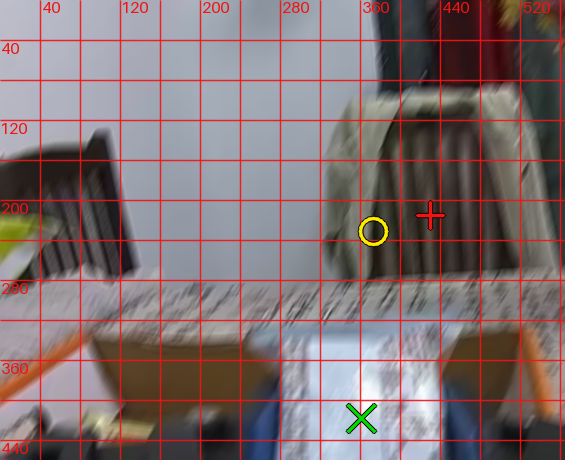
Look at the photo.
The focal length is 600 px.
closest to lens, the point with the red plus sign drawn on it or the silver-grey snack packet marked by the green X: the silver-grey snack packet marked by the green X
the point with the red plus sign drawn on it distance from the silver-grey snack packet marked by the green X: 1.33 metres
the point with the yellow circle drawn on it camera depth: 1.44 metres
